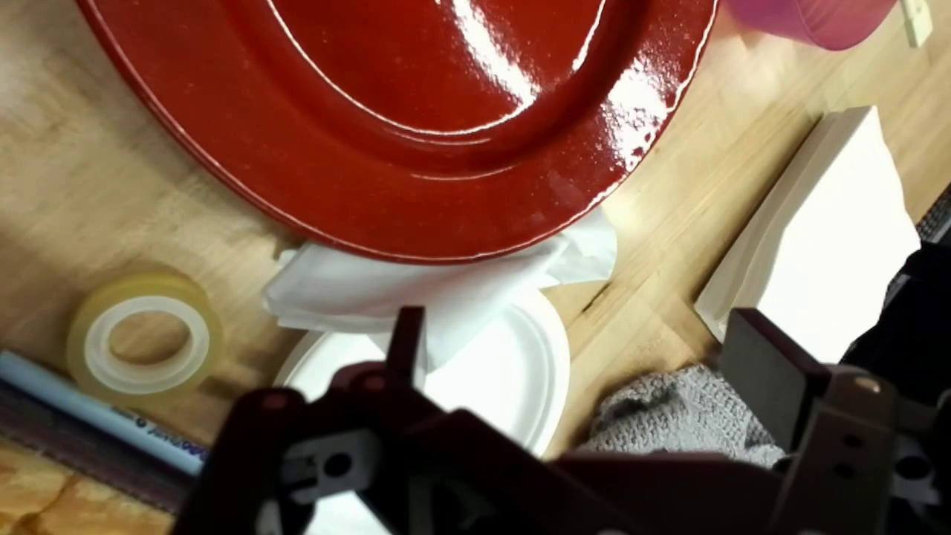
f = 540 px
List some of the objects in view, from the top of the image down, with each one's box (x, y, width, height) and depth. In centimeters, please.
1. red plate: [79, 0, 637, 263]; 21.6 cm
2. white napkin stack: [695, 107, 225, 256]; 35.5 cm
3. white tissue: [264, 209, 353, 162]; 19.3 cm
4. yellow tape roll: [66, 273, 157, 135]; 17.6 cm
5. white plate: [275, 291, 295, 244]; 27.0 cm
6. blue marker: [0, 350, 207, 126]; 19.3 cm
7. gray knit cloth: [582, 365, 202, 102]; 36.6 cm
8. dark ruler: [0, 380, 194, 134]; 16.8 cm

